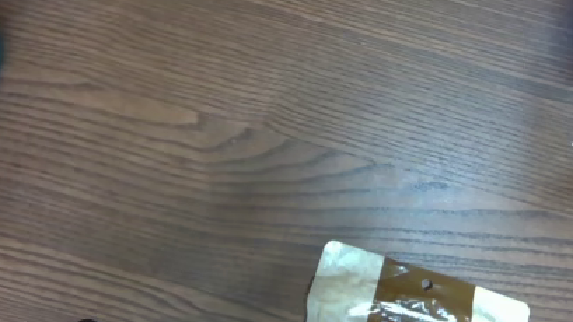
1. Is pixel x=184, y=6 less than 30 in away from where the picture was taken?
yes
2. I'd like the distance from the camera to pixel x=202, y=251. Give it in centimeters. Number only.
33.6
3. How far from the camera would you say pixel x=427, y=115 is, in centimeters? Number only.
32.7
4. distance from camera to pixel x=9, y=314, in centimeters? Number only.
34.8
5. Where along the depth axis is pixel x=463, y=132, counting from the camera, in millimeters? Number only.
323
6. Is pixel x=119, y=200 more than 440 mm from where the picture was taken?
no
